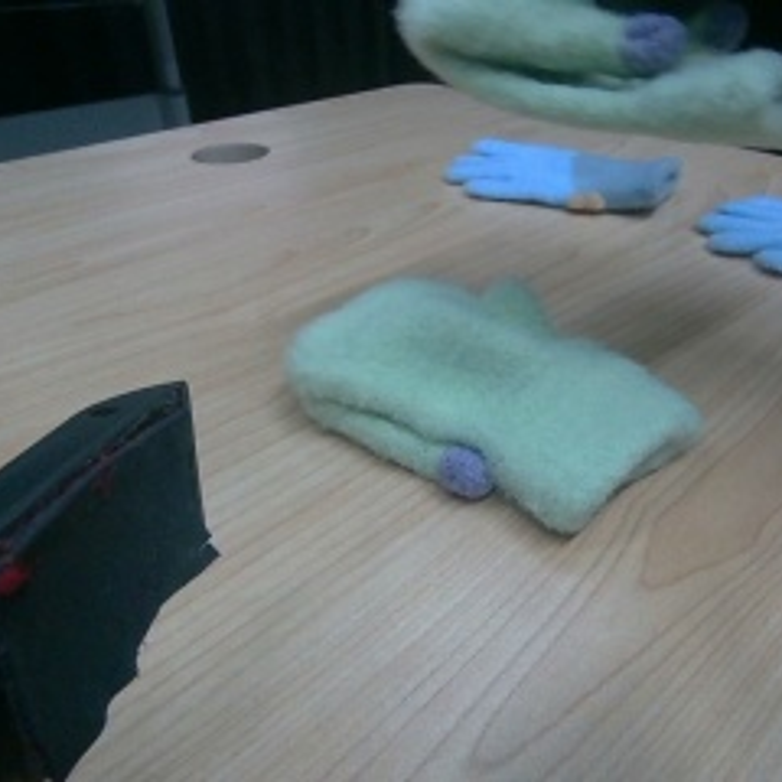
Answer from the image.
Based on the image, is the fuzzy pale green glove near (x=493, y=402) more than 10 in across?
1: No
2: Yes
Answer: 1
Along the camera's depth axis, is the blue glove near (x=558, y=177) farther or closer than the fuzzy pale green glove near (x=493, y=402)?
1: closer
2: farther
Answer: 2
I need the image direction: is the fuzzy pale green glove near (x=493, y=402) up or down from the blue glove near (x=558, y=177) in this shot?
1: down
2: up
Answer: 1
